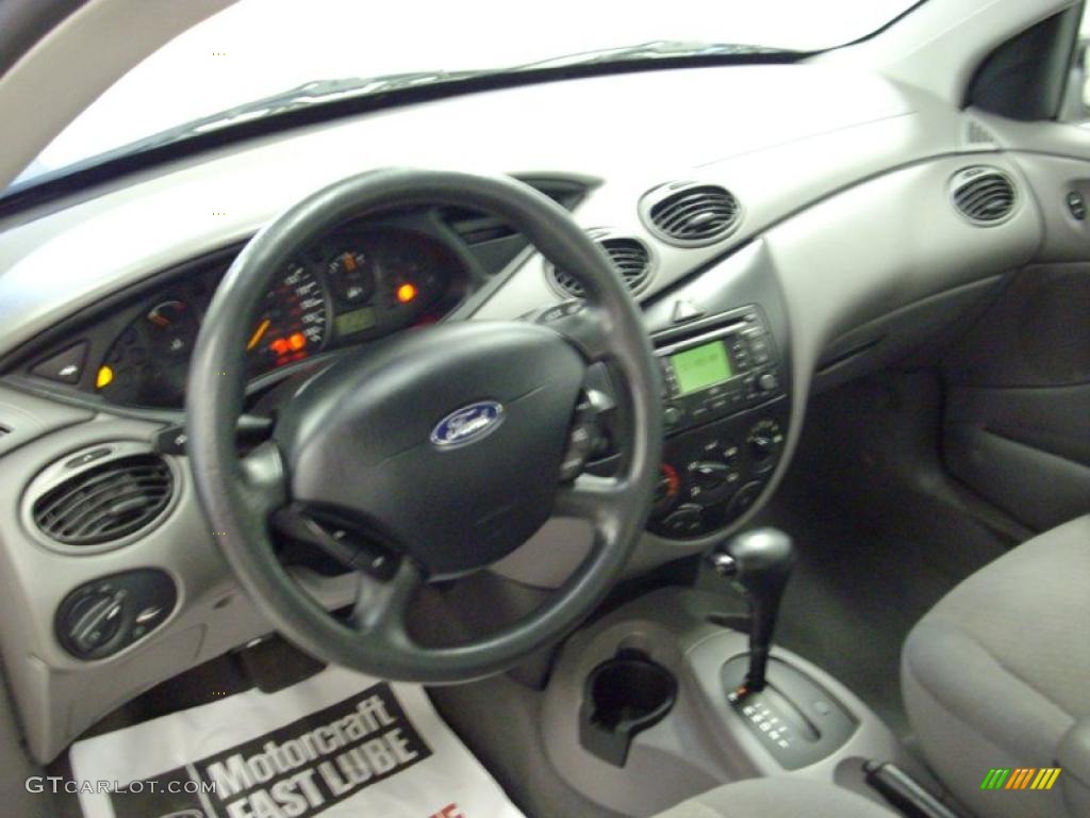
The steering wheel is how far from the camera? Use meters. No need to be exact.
The steering wheel sits about 1.2 meters away.
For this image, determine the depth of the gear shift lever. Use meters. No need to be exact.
I'd say 1.5 meters.
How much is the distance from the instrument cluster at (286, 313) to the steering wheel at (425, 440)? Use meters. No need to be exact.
Somewhere around 0.2 meters.
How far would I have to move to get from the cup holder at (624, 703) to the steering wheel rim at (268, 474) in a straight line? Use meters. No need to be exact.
My estimate is 0.6 meters.
